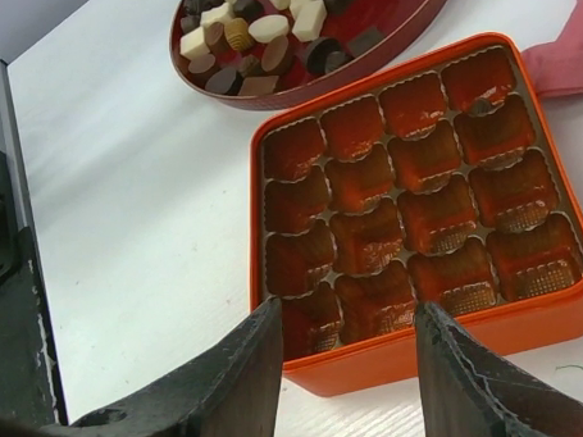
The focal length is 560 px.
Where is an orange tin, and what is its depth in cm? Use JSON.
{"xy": [414, 208], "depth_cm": 33.8}
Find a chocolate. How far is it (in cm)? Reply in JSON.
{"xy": [226, 81], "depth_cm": 48.5}
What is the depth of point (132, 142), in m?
0.54
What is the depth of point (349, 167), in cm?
36.0
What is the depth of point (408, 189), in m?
0.34
